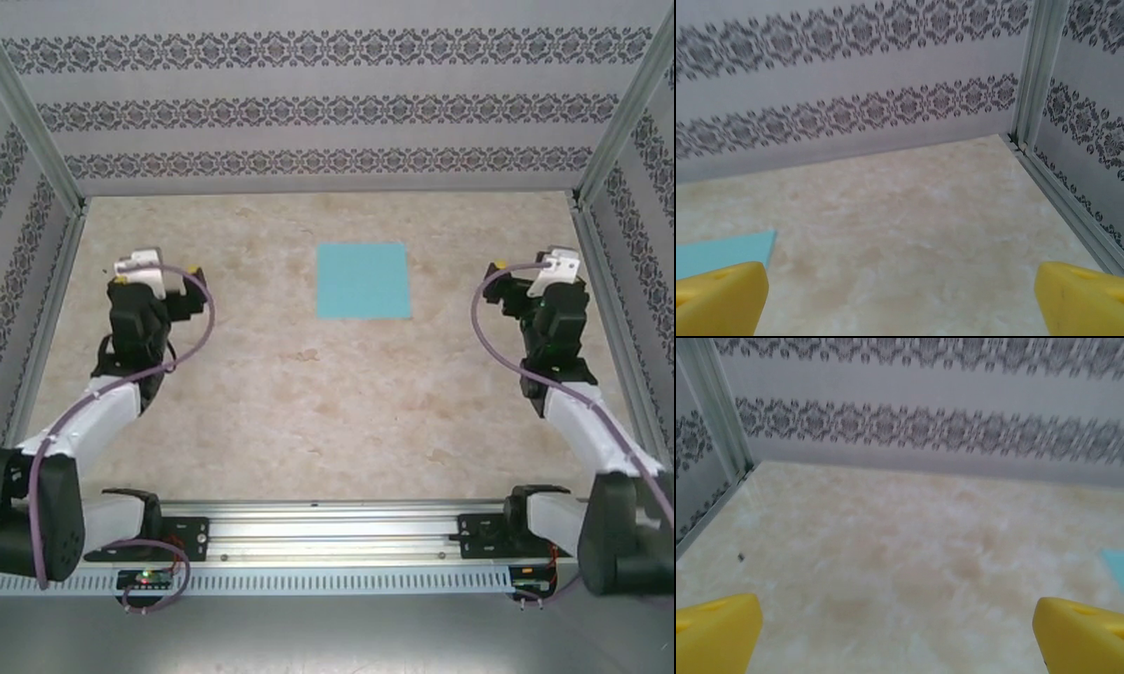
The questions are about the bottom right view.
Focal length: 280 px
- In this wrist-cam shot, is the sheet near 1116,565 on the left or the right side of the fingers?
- right
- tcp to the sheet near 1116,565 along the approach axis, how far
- 8.5 in
